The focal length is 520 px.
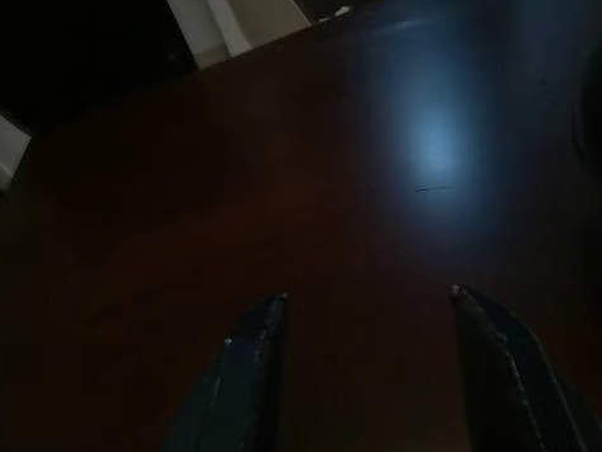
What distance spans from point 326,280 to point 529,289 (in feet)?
0.294

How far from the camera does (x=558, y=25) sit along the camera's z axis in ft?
1.153

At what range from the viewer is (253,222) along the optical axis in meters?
0.299

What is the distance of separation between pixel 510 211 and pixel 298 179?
13.1 cm

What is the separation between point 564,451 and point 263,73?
43.4 cm

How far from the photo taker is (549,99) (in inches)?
11.46

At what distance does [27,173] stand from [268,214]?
302mm

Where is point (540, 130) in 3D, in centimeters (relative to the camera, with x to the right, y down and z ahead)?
(12.9, -5.1, 27.2)

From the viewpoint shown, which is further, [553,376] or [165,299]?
[165,299]

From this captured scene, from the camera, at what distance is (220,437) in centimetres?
6.8

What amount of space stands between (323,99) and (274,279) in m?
0.181

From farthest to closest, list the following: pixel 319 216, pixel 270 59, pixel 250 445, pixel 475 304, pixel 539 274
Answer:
pixel 270 59
pixel 319 216
pixel 539 274
pixel 475 304
pixel 250 445

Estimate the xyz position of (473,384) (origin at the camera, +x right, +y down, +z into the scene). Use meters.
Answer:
(0.033, 0.030, 0.094)

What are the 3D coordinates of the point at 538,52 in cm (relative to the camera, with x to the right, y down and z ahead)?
(15.7, -11.5, 33.4)

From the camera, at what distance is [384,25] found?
44.5cm

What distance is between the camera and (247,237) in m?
0.289

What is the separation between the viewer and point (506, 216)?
0.767 feet

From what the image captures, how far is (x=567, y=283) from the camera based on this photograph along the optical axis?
0.195m

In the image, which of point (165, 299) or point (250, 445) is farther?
point (165, 299)

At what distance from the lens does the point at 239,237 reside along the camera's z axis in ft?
0.958

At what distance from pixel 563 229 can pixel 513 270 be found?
3.1cm

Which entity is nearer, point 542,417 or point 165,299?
point 542,417

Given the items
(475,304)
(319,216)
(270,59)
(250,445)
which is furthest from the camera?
(270,59)
